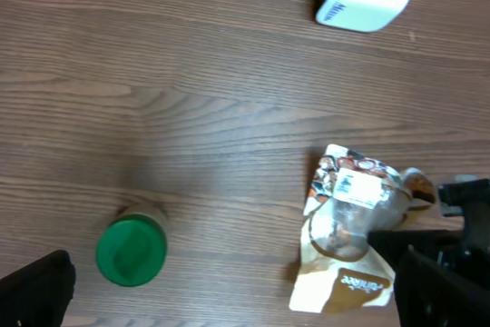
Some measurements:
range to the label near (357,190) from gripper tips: 32.0 centimetres.
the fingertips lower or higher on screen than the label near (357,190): Lower.
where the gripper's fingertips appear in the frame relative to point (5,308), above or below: Above.
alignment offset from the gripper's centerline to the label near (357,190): Right 17.2 centimetres / down 11.8 centimetres.
